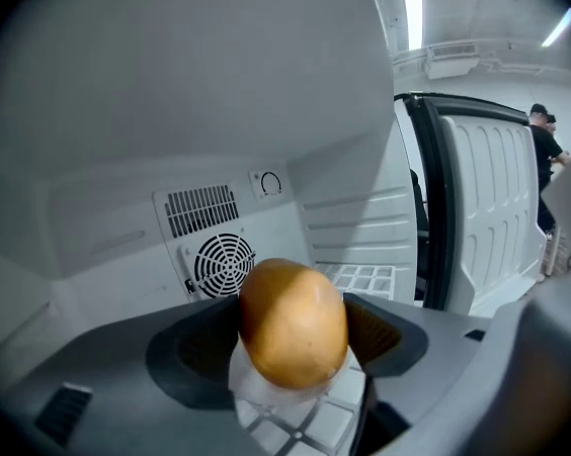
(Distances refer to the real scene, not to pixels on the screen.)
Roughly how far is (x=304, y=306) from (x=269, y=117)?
15.0cm

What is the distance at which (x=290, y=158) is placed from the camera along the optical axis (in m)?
0.262

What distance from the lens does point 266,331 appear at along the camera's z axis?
84 mm

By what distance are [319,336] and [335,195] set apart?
0.218 metres

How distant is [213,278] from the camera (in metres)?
0.164

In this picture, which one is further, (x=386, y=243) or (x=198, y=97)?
(x=386, y=243)

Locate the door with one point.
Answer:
(496, 193)

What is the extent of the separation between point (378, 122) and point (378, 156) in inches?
1.88

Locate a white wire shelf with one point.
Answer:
(363, 279)

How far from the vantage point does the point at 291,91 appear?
86mm

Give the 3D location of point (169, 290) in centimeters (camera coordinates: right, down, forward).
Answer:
(-12.0, 6.6, 13.3)

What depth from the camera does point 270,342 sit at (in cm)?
8.1

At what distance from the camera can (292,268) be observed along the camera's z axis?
0.106m

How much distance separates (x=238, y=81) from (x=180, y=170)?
0.413 feet

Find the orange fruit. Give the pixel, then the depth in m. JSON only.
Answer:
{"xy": [291, 323], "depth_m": 0.082}

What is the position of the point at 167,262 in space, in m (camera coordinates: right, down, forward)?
(-0.121, 0.037, 0.134)

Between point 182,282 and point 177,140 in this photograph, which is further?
point 182,282

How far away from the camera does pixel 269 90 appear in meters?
0.080

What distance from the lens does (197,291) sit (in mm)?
153
